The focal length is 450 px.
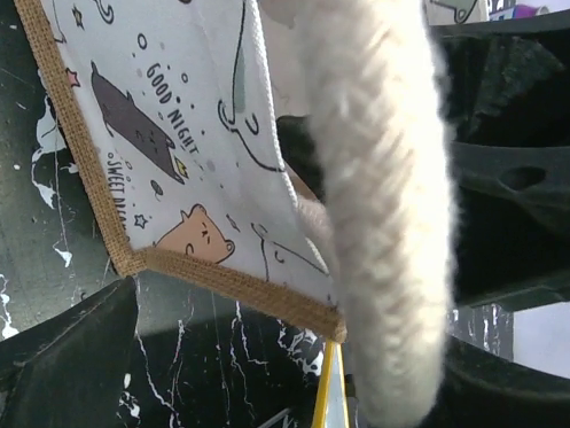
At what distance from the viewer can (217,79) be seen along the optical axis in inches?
5.35

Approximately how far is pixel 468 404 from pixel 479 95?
14.2 centimetres

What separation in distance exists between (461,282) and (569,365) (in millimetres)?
772

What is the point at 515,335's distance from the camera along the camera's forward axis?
0.797 meters

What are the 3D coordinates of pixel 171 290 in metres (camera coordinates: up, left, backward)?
(-0.048, 0.071, -0.275)

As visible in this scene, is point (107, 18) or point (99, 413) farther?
point (107, 18)

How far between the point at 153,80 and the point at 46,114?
8.9 centimetres

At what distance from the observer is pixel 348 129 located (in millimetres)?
63

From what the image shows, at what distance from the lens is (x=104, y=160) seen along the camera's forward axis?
22.6cm

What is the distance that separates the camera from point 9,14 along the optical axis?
203 millimetres

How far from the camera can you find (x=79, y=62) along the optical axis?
20.0 centimetres

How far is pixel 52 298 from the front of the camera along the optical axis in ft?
0.724

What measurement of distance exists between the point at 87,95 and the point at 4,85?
0.039 m

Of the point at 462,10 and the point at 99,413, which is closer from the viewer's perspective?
the point at 99,413

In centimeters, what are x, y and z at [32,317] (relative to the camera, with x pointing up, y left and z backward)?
(-5.2, 12.8, -21.4)

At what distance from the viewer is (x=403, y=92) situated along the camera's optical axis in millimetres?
62

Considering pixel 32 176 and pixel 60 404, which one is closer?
pixel 60 404

